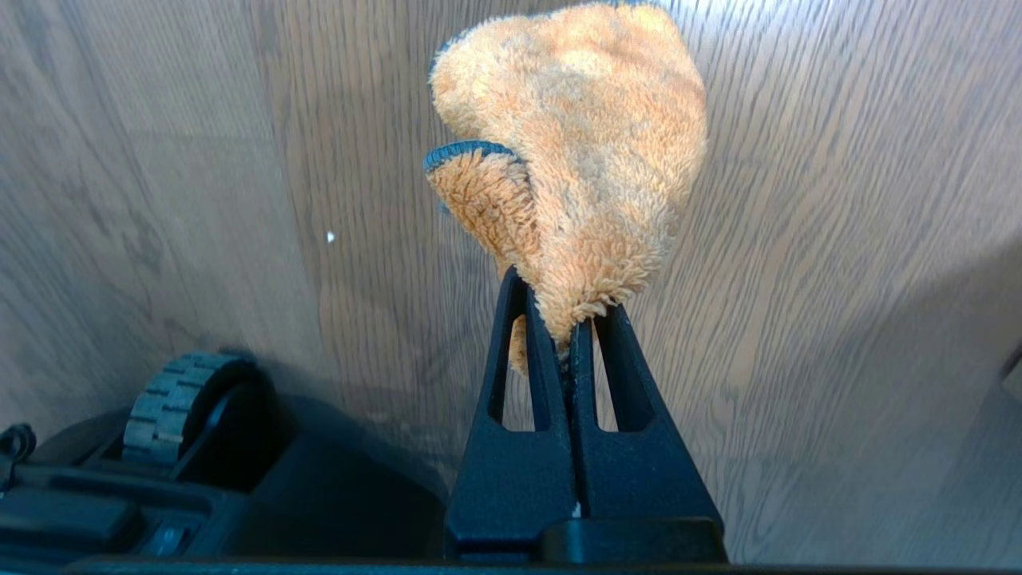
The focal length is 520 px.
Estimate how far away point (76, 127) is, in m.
0.419
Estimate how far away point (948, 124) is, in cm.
34.5
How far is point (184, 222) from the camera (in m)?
0.456
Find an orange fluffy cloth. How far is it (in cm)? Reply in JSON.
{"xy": [569, 98], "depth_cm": 16.5}
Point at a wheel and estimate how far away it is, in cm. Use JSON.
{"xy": [179, 398], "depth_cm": 44.2}
